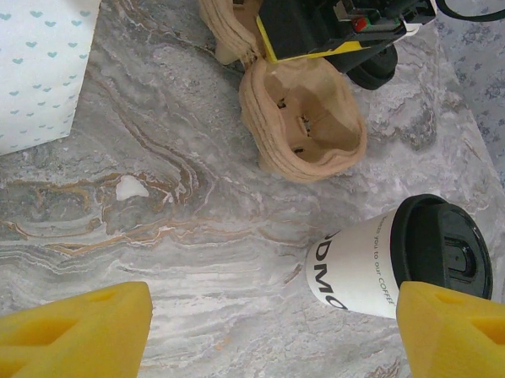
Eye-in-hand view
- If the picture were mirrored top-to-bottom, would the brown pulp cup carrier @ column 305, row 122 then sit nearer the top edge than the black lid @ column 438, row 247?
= no
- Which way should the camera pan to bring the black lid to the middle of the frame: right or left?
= right
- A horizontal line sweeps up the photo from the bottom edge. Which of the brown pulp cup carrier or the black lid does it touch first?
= the black lid
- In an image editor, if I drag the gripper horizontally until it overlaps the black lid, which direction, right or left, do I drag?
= right
